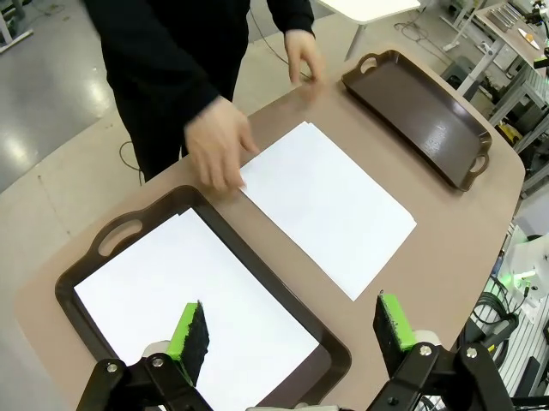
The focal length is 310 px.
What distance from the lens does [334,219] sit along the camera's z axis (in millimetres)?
541

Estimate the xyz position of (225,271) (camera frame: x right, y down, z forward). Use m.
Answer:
(-0.084, 0.078, 0.466)

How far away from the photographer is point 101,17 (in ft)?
1.11

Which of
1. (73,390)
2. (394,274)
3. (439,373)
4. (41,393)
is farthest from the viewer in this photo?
(41,393)

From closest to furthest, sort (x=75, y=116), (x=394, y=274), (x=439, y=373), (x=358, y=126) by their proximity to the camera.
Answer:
(x=439, y=373) → (x=394, y=274) → (x=358, y=126) → (x=75, y=116)

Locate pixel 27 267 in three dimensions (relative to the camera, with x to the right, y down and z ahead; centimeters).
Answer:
(-126.2, 23.1, 116.9)

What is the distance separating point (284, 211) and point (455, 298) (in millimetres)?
379

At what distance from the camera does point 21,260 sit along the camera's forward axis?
1.17m

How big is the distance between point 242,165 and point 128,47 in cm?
28.4

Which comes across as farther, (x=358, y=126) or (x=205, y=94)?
(x=358, y=126)

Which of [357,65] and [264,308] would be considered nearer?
[264,308]

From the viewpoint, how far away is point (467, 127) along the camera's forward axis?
0.72 meters

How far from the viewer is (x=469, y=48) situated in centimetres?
273.5

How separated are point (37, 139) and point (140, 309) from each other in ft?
5.62

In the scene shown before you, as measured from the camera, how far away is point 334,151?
0.60 meters

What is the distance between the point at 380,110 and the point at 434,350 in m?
0.64

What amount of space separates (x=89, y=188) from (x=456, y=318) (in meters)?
1.62

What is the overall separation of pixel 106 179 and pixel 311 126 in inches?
49.08

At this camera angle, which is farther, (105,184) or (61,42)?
(61,42)

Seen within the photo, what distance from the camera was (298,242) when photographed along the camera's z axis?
510 millimetres

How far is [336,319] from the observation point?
1.553ft

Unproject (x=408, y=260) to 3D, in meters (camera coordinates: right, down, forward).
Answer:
(0.241, 0.073, 0.539)

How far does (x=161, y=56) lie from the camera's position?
376mm
